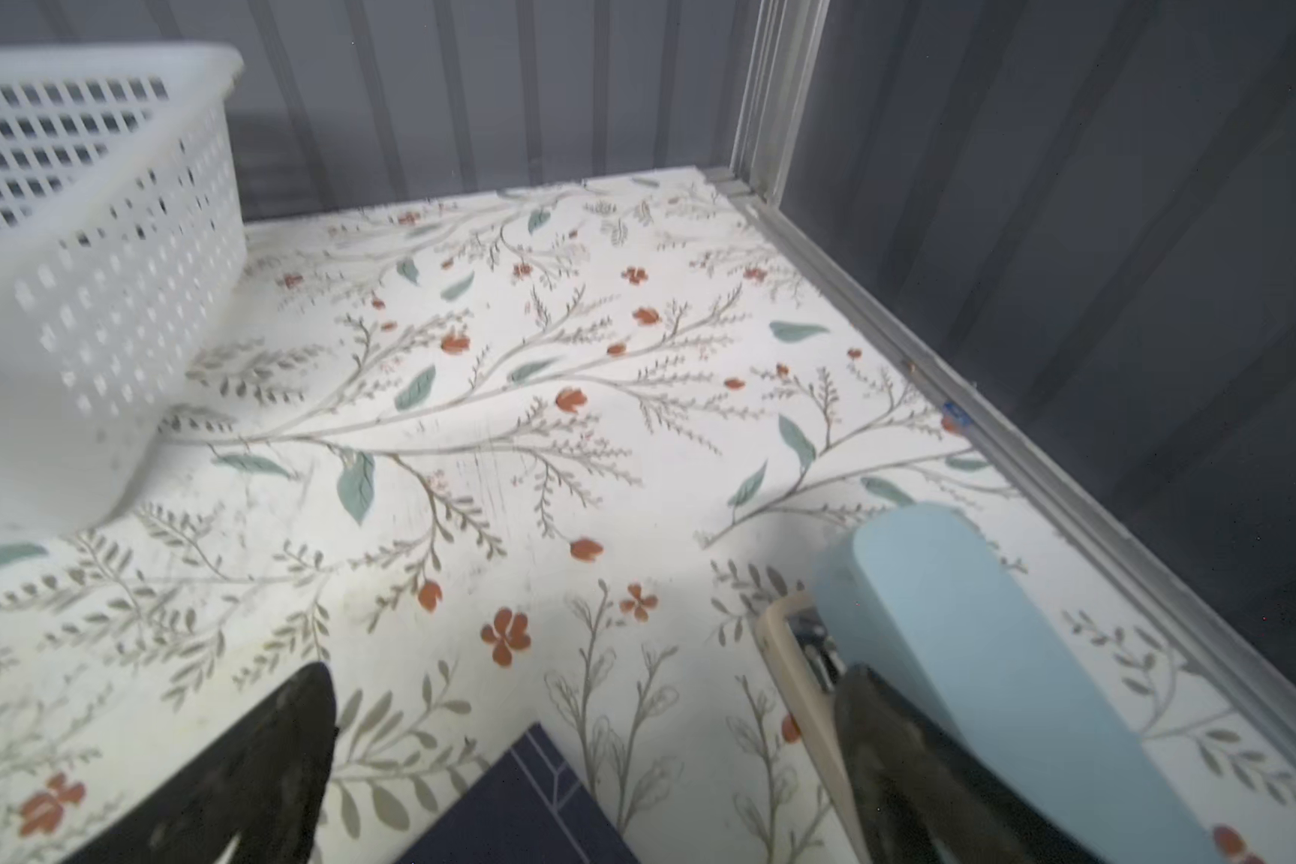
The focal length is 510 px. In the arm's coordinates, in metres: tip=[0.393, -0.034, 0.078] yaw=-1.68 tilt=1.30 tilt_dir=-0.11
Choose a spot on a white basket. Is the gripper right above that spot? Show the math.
White basket: at (70, 227)
Spot straight below the gripper: (592, 782)
Error right in the picture: about -0.156 m
Error up in the picture: about 0.105 m
Picture right, in the arm's axes = (cos(yaw), sin(yaw)) = (cos(-1.68), sin(-1.68)) = (-0.109, -0.994)
Picture up, in the arm's axes = (-sin(yaw), cos(yaw)) = (0.994, -0.109)
Move = error right * picture right + error up * picture up = -0.156 * (-0.109, -0.994) + 0.105 * (0.994, -0.109) = (0.121, 0.144) m
Target = tip + move = (0.393, -0.034) + (0.121, 0.144) = (0.514, 0.110) m
Distance to move = sqrt(0.121^2 + 0.144^2) = 0.188 m
Lined up (within 0.02 m)? 0.188 >= 0.02, so no
